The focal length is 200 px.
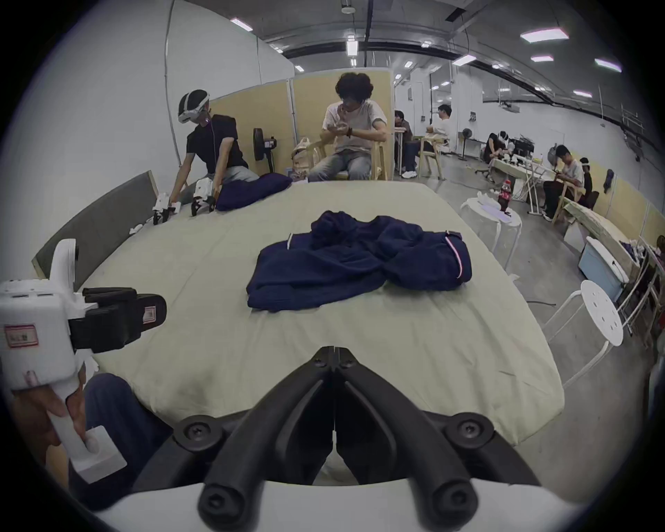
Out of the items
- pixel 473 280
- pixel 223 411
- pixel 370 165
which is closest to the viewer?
pixel 223 411

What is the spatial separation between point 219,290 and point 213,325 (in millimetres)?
104

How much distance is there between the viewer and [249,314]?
1.164ft

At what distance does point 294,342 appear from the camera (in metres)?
0.30

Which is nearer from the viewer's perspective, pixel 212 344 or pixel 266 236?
pixel 212 344

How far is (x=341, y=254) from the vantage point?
1.374ft

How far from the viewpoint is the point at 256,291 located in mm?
382

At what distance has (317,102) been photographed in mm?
1507

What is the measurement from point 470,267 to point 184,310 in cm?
62.8

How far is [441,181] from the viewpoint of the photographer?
2.72 meters

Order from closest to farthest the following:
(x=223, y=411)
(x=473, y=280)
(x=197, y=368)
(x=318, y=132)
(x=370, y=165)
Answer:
(x=223, y=411)
(x=197, y=368)
(x=473, y=280)
(x=370, y=165)
(x=318, y=132)

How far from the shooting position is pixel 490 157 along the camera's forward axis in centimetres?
286.0

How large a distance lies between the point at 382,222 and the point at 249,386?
0.41 metres

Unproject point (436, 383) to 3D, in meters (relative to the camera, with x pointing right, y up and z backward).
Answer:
(0.149, -0.168, -0.225)

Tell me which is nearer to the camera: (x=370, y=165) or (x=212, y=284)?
(x=212, y=284)

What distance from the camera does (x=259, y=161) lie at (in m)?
1.77

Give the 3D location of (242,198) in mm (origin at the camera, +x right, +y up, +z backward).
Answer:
(-446, 339, -881)

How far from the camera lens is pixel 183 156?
1.40 m

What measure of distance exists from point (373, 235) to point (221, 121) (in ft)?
4.79

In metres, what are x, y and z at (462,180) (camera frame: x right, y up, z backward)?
(2.347, 1.539, -2.836)

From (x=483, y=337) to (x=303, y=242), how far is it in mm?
454

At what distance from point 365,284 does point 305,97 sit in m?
2.06

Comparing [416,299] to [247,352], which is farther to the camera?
[416,299]
